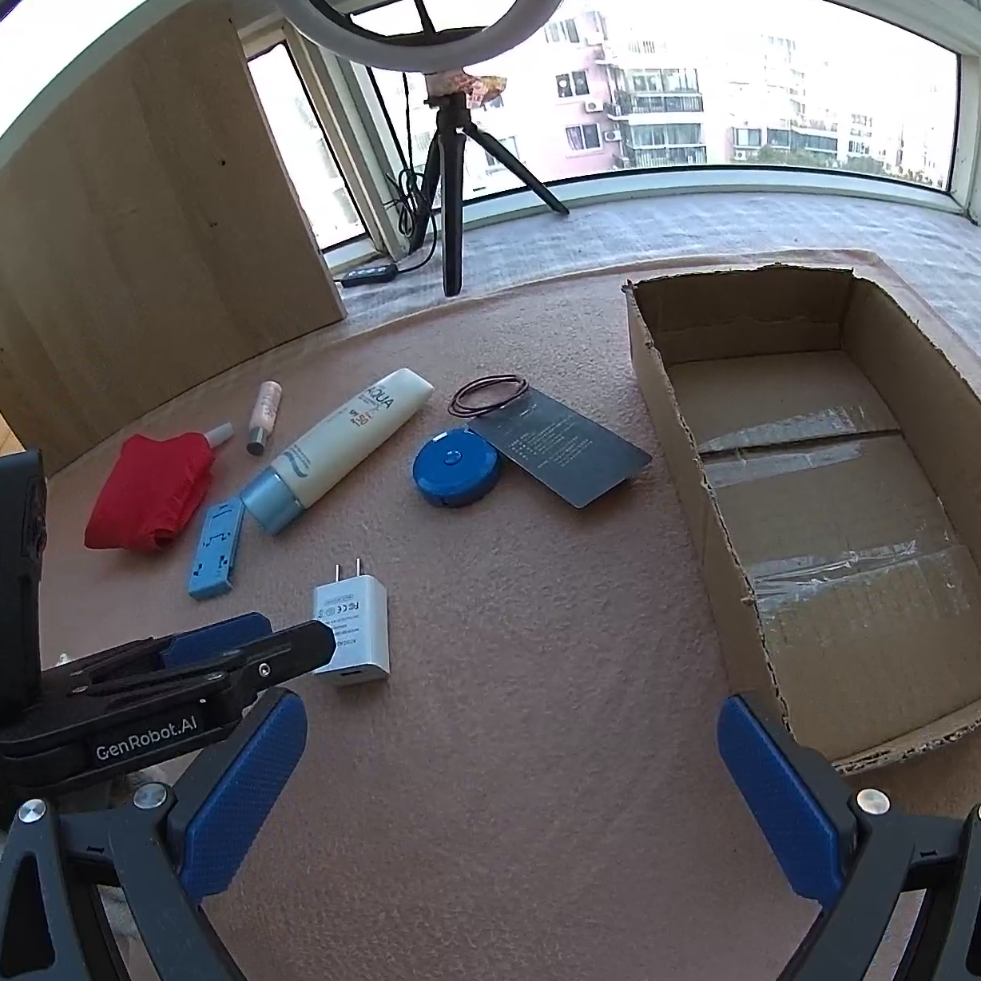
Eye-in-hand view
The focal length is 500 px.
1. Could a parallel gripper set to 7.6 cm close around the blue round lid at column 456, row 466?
Yes.
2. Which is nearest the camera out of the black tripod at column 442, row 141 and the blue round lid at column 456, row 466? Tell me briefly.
That would be the blue round lid.
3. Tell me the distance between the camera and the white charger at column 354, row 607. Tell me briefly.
Maybe 20.9 cm.
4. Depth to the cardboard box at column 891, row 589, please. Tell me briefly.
17.3 cm, roughly.
